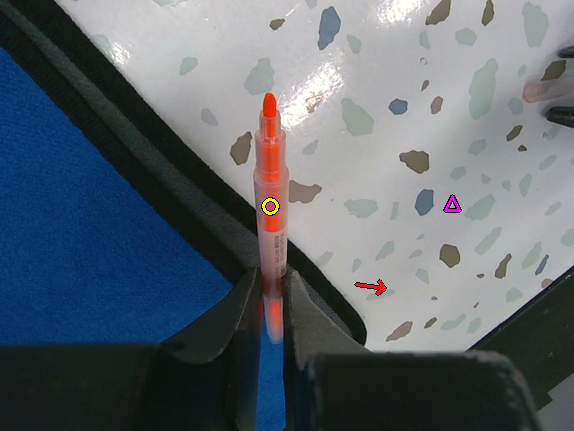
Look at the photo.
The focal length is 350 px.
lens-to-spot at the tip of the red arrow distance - 214 mm
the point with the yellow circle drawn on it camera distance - 105 mm
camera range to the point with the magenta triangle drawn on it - 198 mm
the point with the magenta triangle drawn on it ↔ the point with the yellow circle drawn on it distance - 135 mm
